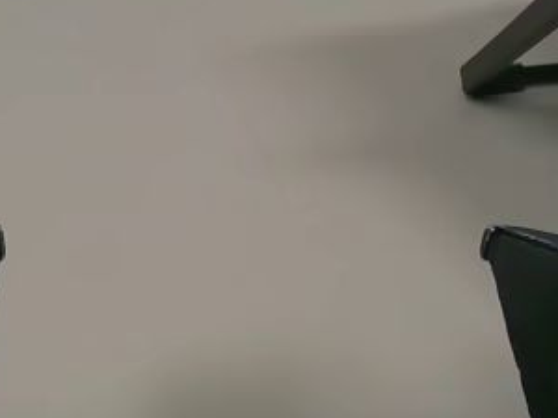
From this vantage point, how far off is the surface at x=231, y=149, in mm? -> 264mm
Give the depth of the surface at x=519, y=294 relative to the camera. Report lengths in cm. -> 10.0cm
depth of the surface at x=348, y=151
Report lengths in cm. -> 26.0cm
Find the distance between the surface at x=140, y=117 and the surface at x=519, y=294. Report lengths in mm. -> 208mm
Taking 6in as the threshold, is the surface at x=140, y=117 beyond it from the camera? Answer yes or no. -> yes
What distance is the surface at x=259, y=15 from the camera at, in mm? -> 345mm
